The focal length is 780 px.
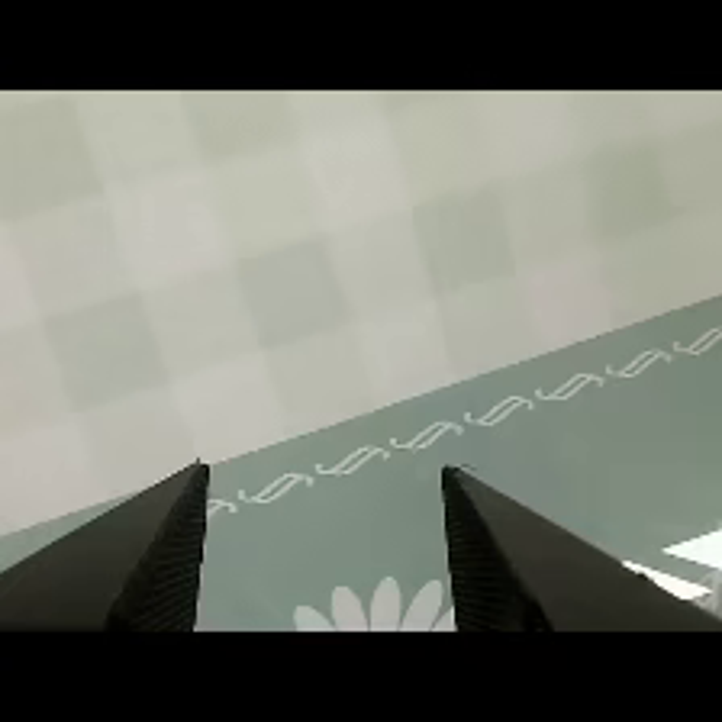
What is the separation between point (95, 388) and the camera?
1.002 ft

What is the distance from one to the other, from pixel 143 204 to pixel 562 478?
8.57 inches

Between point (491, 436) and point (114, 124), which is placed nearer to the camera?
point (114, 124)

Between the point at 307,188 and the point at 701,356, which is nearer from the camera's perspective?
the point at 307,188

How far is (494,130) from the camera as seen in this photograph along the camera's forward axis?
0.329m

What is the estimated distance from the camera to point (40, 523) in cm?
31.0

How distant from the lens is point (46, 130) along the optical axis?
0.289m

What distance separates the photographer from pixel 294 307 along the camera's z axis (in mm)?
318

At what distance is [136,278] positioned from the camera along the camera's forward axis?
30.3 centimetres

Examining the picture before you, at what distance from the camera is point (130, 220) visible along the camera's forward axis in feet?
0.984

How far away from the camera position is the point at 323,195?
31.5cm

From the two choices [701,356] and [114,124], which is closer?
[114,124]

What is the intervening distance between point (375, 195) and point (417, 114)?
0.038 meters

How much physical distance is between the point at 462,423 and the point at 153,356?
0.444ft

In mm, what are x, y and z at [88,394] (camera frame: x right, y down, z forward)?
(-98, 8, 305)

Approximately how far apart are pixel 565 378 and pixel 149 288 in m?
0.185

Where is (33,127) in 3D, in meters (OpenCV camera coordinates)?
(-0.112, -0.092, 0.288)

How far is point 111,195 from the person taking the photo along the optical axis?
11.69 inches

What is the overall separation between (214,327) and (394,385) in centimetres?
8.0

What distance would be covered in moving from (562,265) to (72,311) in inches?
8.17

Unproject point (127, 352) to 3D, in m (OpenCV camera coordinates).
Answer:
(-0.082, -0.008, 0.306)
